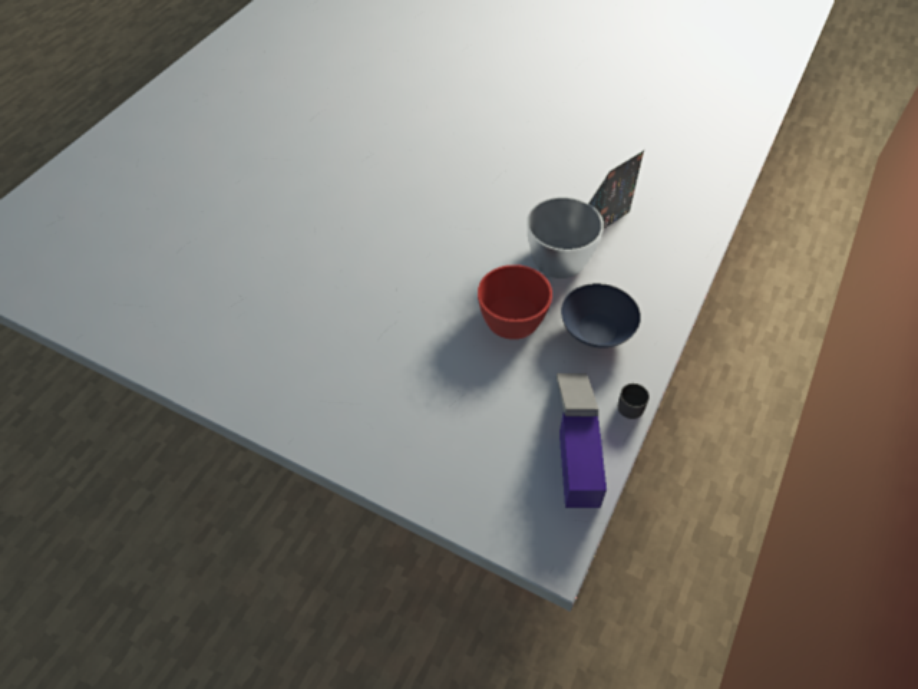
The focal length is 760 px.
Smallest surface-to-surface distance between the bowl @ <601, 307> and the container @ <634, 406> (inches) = 2.2 inches
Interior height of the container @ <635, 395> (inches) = 1.0 inches
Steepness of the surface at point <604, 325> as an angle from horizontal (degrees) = 1°
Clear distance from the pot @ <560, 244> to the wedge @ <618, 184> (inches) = 1.1 inches
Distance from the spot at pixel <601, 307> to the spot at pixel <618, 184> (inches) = 7.6 inches
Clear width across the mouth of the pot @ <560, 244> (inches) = 4.1 inches
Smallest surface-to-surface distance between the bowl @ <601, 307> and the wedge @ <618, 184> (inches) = 5.4 inches
